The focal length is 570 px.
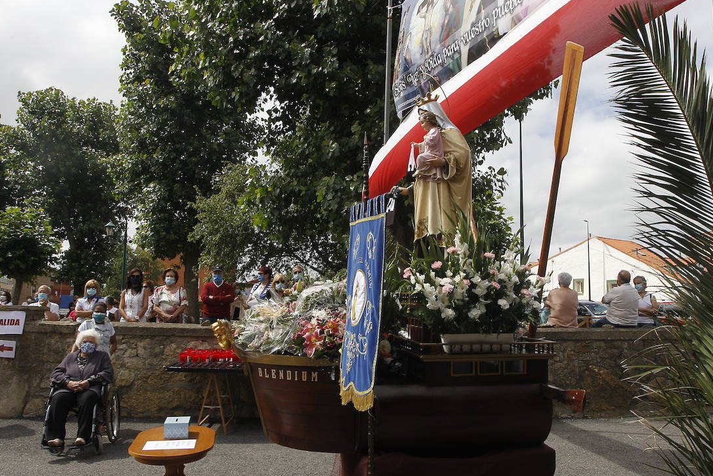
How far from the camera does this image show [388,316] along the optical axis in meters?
3.83

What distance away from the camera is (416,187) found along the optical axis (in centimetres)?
476

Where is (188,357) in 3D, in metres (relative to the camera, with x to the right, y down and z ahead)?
(-2.09, 1.49, 7.26)

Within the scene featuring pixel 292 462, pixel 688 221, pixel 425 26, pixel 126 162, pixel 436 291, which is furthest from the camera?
pixel 126 162

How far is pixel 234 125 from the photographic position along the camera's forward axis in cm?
2330

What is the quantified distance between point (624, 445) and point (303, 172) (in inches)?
277

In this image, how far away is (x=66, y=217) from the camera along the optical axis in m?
29.0

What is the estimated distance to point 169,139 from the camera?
2067cm

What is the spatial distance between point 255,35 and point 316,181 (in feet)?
9.18

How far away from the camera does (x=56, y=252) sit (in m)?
16.2

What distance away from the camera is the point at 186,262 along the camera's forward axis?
23.6 m

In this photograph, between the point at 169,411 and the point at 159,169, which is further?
the point at 159,169

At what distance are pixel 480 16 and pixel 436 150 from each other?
2.46 metres

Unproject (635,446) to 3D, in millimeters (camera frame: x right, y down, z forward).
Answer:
(3157, 2353, 6269)

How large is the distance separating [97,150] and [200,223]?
40.4 ft

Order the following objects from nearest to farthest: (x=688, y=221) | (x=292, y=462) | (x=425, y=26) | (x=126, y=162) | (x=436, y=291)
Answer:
1. (x=688, y=221)
2. (x=436, y=291)
3. (x=292, y=462)
4. (x=425, y=26)
5. (x=126, y=162)

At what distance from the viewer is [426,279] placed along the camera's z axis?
11.9ft

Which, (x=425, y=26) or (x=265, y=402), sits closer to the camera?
(x=265, y=402)

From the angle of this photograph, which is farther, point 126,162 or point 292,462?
point 126,162

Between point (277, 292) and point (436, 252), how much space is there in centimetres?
291

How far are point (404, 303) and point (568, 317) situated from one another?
5065mm

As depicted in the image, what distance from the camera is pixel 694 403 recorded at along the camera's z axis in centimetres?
263

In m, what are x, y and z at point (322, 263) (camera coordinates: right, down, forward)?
(-0.99, 0.76, 16.85)
